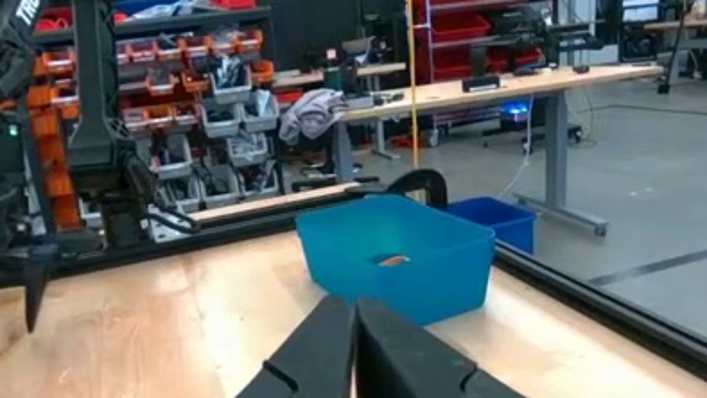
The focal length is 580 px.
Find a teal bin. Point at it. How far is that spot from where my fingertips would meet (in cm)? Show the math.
Where the fingertips would meet: pixel (346, 317), depth ≈ 10.9 cm
Teal bin: pixel (377, 244), depth ≈ 65.2 cm
Ahead = object depth - fingertip depth = 65.2 - 10.9 = 54.3 cm
Right of the fingertips ≈ 8.7 cm
Down from the fingertips ≈ 1.1 cm
Distance = √(ahead² + right² + down²) = √(54.3² + 8.7² + 1.1²) = 55.0 cm
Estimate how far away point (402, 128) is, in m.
4.713
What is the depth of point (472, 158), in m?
4.124
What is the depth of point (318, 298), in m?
0.575
